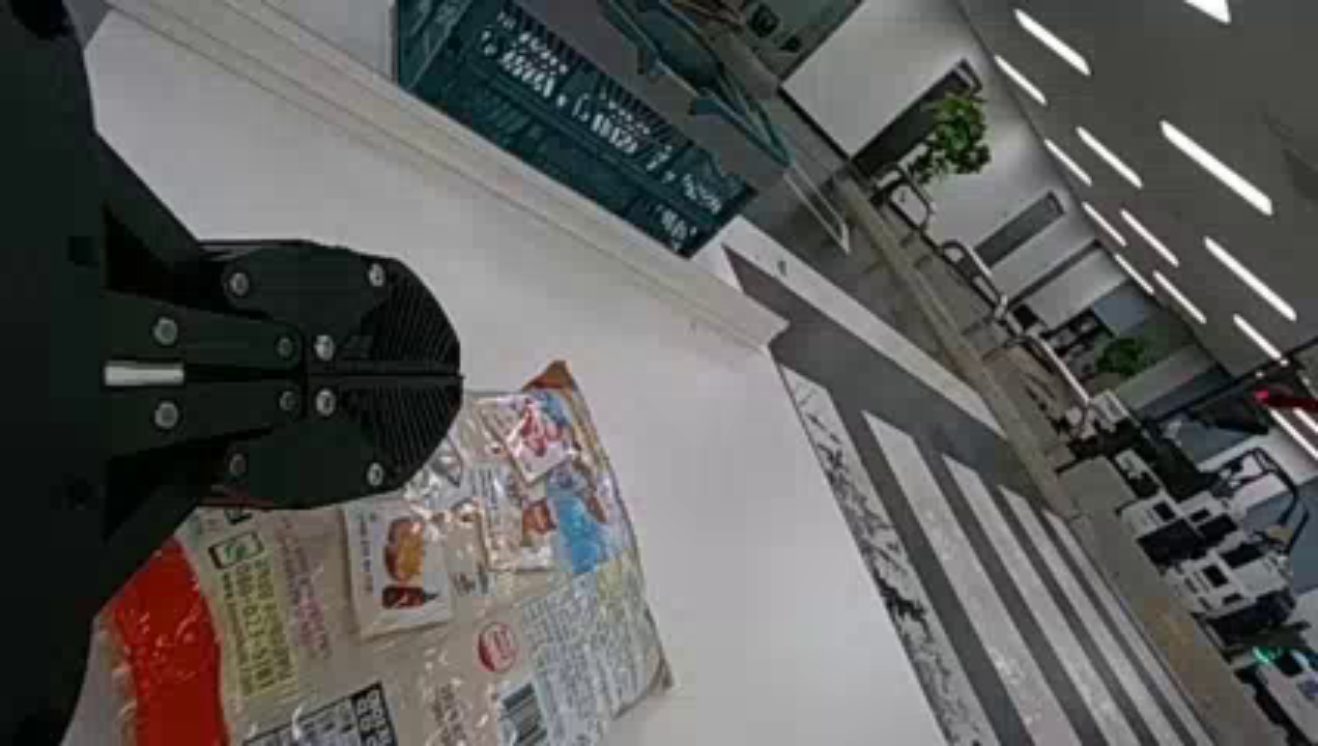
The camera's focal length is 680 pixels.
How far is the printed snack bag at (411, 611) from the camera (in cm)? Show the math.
True size ~ 17.7 cm
Opposite edges: (124, 711), (632, 535)
Size in the image = sqrt((632 - 124)**2 + (711 - 535)**2) = 538 px
Depth = focal length * true size / size in the image = 680 * 17.7 / 538 = 22.4 cm
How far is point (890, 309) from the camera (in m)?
5.879
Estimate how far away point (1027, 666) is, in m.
2.971
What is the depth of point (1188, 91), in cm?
519.5
